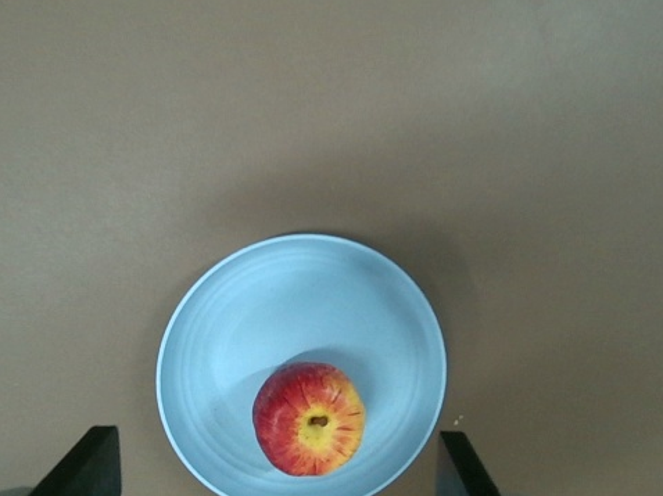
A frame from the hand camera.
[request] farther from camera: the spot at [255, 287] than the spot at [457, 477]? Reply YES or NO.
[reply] YES
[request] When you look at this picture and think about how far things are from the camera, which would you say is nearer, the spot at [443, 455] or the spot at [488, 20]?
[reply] the spot at [443, 455]
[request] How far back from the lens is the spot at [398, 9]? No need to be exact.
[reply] 38 centimetres
